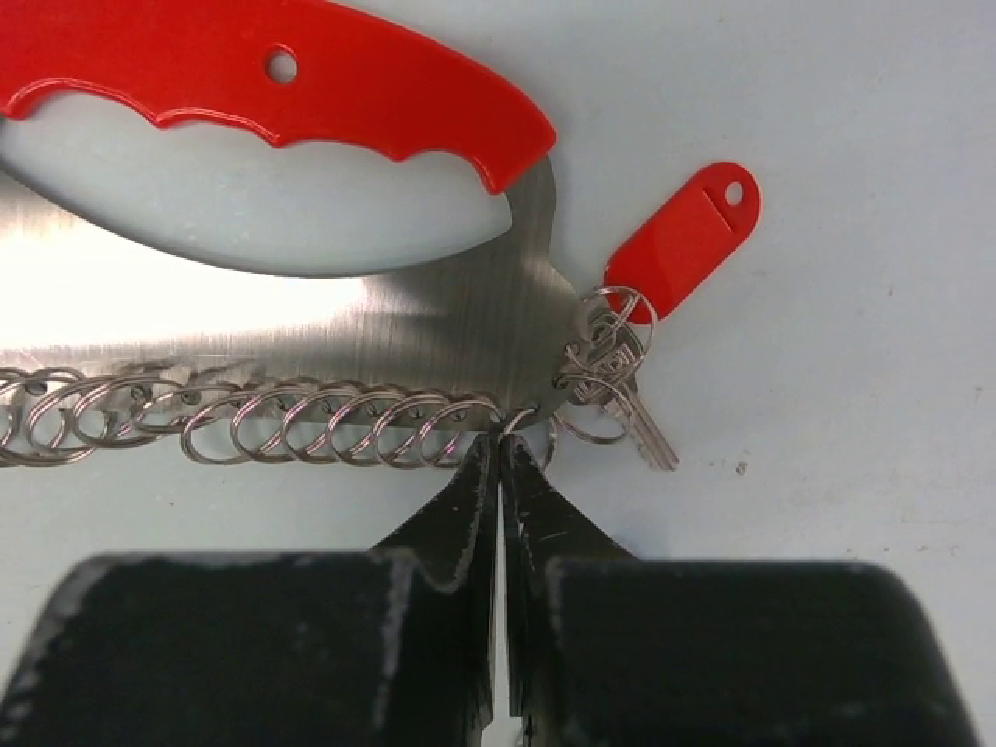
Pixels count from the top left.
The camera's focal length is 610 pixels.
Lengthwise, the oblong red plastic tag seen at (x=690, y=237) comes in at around 4 centimetres.
